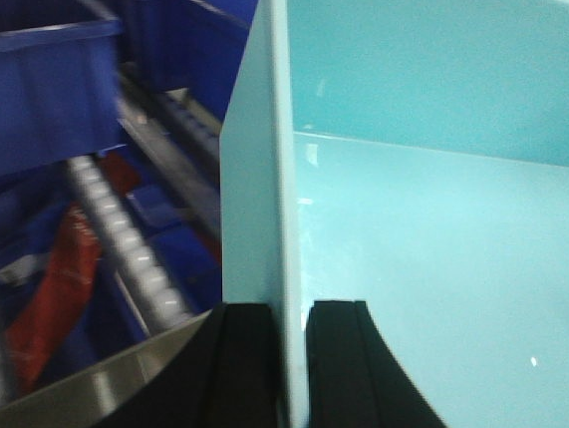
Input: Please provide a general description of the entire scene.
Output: A large, smooth, pale turquoise object fills the right side of the view, with dark gripper fingers at the bottom edge. Behind it, on the left, are blurred blue containers, metallic rails and a reddish-orange item.
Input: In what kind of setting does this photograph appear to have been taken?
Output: It appears to be an indoor work area with blue containers and metal rails in the background.
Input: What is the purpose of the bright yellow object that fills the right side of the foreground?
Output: It is pale turquoise, not yellow; its purpose is unclear.
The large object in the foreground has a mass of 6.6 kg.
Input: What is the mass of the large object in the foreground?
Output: 6.6 kg
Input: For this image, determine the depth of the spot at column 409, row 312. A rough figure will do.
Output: 9 inches
